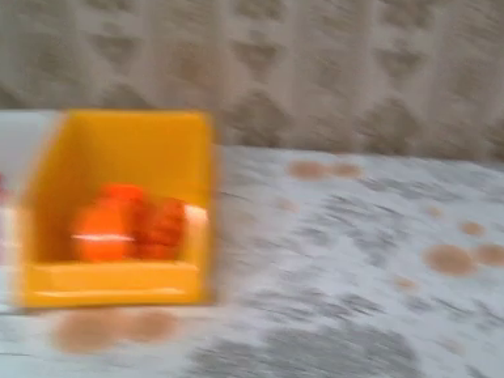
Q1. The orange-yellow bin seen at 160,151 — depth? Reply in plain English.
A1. It's roughly 44.5cm from the lens.

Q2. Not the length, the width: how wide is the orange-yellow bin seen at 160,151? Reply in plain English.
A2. About 12.2cm across.

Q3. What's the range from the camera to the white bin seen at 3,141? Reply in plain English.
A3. Estimated at 42.5cm.

